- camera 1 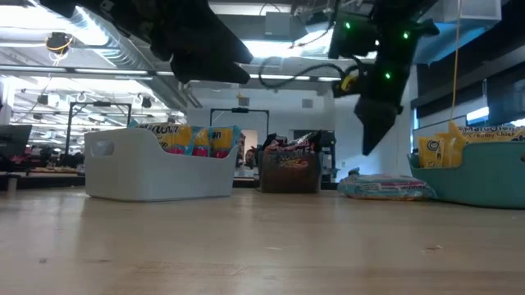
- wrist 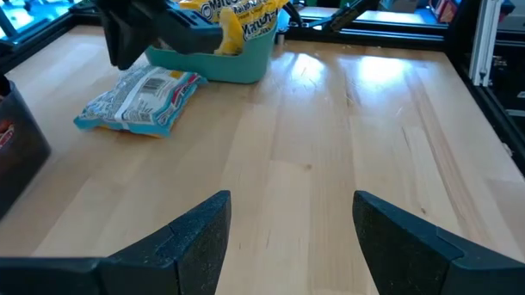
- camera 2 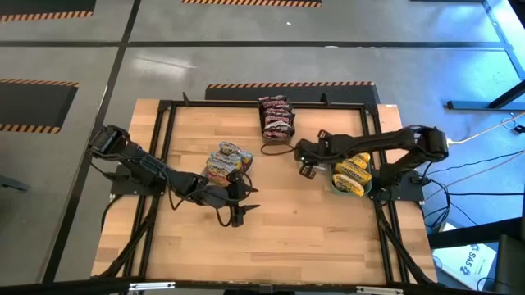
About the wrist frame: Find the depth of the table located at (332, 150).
Approximately 330 mm
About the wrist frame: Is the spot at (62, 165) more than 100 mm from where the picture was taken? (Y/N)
Y
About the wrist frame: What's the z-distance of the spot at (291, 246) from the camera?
Approximately 247 mm
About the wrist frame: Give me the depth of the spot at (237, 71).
Approximately 403 mm
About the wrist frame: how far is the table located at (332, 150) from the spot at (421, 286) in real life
Approximately 271 mm
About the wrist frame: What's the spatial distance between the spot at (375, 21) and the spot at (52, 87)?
Approximately 567 mm
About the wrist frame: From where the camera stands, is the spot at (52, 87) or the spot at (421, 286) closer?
The spot at (421, 286)
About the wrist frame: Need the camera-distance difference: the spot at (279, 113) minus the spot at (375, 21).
Approximately -162 mm
